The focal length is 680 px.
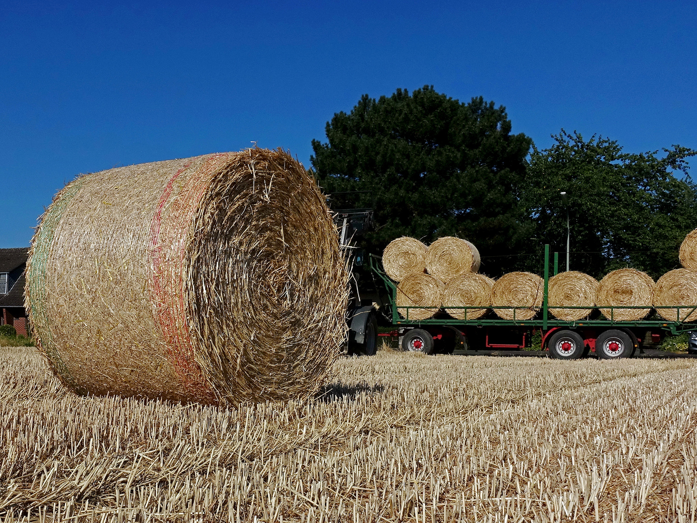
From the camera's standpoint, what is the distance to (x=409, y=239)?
56.9ft

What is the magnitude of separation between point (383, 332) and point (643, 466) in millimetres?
16741

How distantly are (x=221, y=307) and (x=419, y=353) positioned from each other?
1030cm

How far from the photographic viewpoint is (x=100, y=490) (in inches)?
137

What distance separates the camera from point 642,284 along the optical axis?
48.2 ft

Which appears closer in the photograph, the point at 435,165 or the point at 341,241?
the point at 341,241

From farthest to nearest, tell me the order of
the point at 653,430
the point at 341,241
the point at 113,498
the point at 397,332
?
the point at 397,332, the point at 341,241, the point at 653,430, the point at 113,498

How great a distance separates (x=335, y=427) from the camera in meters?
5.12

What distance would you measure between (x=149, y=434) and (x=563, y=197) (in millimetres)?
24099

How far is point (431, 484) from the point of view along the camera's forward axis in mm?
3582

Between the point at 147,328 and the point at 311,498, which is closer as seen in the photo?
the point at 311,498

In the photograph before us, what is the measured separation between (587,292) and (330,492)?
12982mm

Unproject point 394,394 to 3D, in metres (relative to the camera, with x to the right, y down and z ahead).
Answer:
(0.47, 1.37, 6.99)

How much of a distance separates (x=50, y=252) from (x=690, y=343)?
1632 cm

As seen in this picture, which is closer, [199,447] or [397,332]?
[199,447]

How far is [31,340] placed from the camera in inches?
733

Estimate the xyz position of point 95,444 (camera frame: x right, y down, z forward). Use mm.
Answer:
(-1595, 1153, 4328)

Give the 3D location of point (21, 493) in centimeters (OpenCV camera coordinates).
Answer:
(-157, 111, 330)

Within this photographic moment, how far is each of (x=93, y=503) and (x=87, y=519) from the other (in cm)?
24

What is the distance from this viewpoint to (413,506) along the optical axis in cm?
337

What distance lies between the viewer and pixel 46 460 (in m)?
3.99

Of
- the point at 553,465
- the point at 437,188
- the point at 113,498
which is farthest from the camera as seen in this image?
the point at 437,188

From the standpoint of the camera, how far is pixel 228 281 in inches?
238
